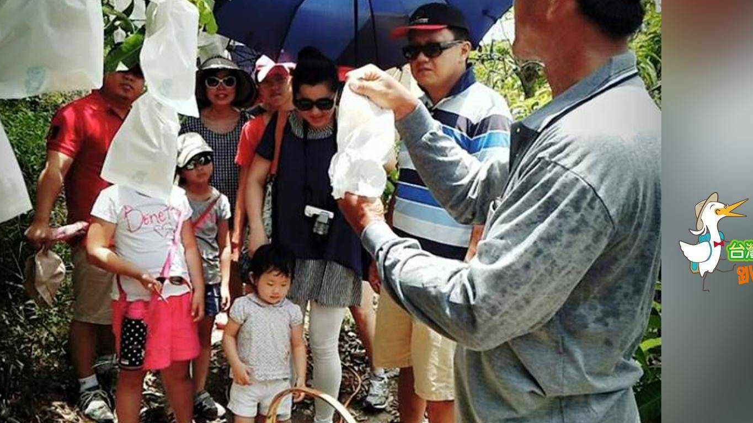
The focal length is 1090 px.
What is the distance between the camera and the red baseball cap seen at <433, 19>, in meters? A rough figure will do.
About 3.7m
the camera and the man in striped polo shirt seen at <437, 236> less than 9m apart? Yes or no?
Yes
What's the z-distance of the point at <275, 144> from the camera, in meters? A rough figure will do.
About 3.9m
